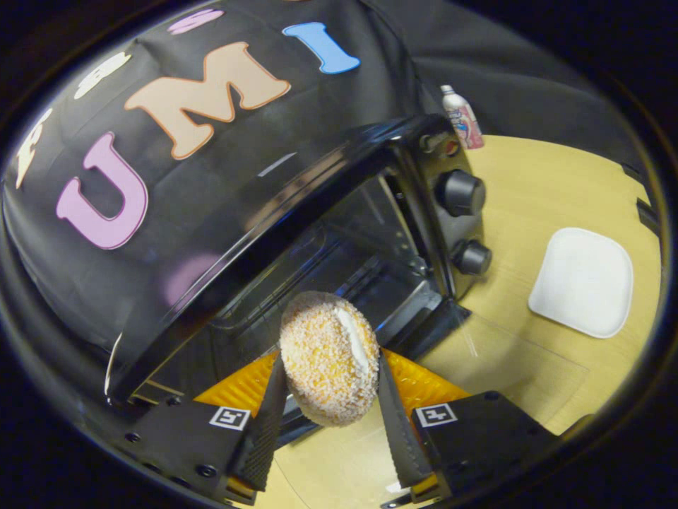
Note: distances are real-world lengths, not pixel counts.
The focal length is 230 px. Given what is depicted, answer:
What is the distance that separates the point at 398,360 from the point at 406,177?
0.12 meters

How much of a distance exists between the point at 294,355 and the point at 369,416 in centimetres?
14.4

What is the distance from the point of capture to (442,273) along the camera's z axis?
178mm

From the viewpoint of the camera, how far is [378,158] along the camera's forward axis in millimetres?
105

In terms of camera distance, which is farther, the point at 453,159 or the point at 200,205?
the point at 200,205

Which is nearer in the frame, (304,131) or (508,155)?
(508,155)

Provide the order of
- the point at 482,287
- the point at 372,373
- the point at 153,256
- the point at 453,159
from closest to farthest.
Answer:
the point at 372,373
the point at 453,159
the point at 482,287
the point at 153,256

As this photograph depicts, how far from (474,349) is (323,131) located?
63.1 centimetres

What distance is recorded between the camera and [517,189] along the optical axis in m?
0.29

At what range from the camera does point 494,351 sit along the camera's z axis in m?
0.16

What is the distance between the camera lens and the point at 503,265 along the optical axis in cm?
22.1

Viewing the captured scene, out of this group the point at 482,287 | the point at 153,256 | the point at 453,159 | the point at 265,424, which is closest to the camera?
the point at 265,424

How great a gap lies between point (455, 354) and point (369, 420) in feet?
0.37

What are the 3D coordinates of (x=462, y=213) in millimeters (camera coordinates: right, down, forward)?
(83, -33, 138)

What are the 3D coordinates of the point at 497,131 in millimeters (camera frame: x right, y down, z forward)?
(658, -592, 650)

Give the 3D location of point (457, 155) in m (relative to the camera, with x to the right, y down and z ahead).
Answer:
(0.078, -0.076, 0.125)

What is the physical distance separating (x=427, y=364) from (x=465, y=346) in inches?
1.68

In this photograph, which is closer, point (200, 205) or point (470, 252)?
point (470, 252)

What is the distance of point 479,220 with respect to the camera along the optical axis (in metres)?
0.17

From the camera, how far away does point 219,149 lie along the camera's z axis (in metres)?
0.44

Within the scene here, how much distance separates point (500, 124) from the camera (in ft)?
2.00

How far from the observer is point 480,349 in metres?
0.17

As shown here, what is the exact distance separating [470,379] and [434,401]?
0.417ft
